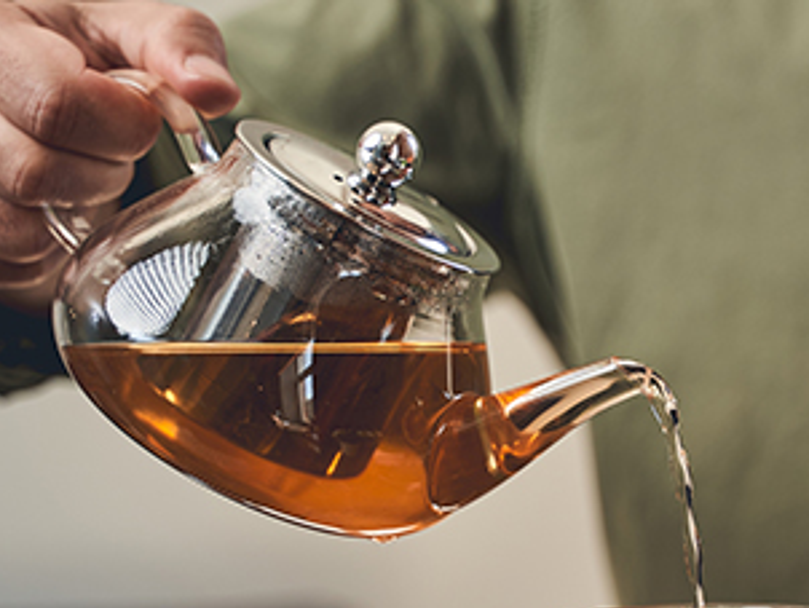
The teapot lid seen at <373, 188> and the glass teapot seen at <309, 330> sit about 1.7 inches from each other.
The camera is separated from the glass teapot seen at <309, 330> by 22.1 inches.
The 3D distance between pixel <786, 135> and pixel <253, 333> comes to 13.5 inches.
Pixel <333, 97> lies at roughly 35.2 inches from the camera.
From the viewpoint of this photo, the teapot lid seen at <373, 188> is 22.5 inches away.
